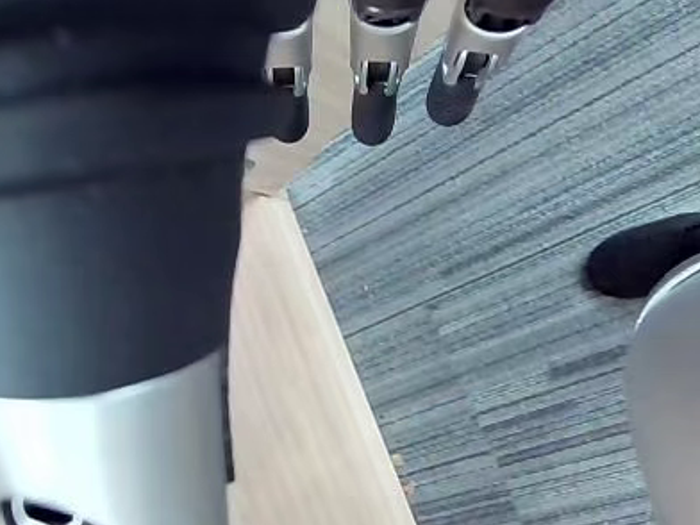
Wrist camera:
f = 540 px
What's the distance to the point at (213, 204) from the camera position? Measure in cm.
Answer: 6.0 centimetres.
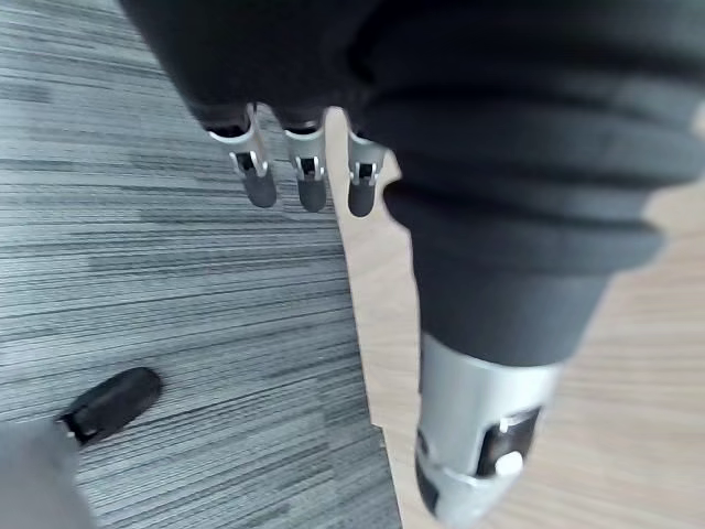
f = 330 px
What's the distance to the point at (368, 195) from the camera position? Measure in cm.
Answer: 17.4 centimetres.
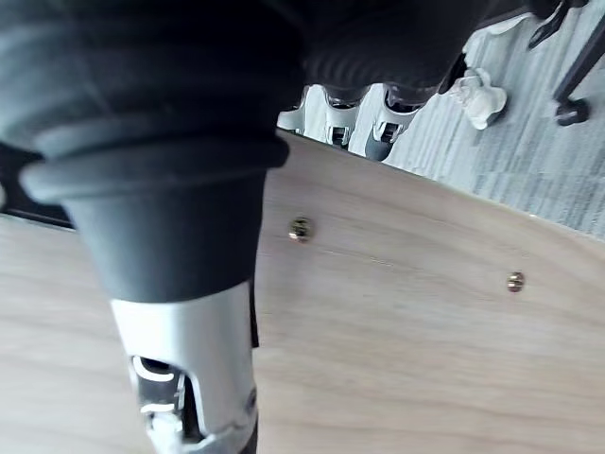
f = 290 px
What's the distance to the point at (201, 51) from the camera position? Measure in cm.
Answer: 4.6 centimetres.
